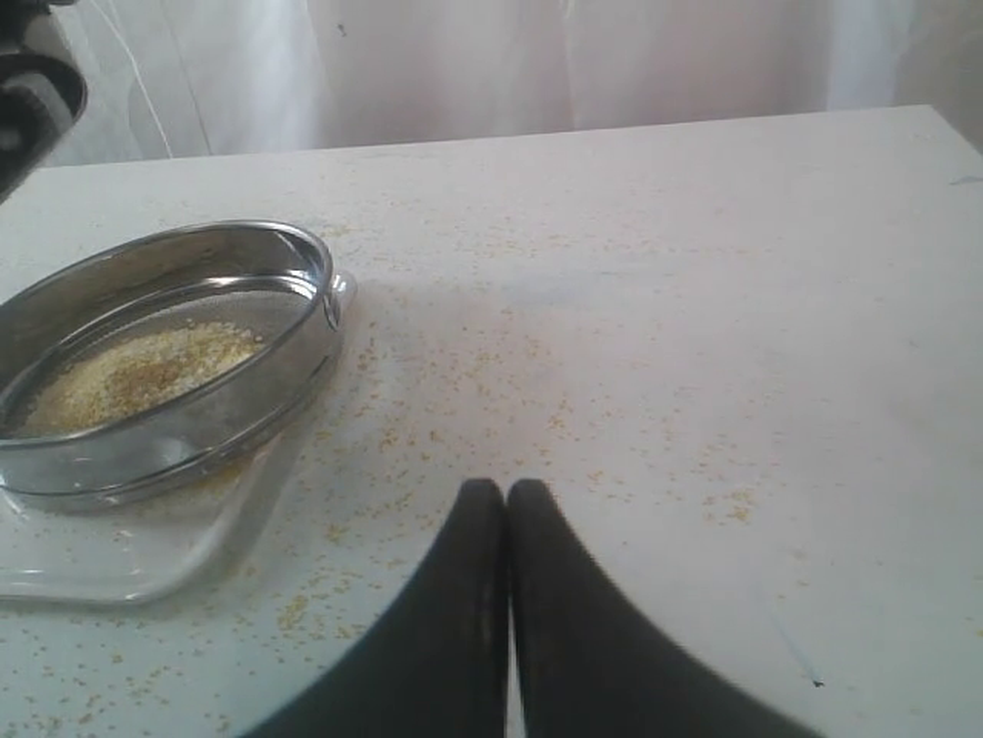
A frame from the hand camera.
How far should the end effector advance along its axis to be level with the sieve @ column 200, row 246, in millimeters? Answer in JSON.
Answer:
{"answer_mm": 393}
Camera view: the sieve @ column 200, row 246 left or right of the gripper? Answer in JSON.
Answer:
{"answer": "left"}
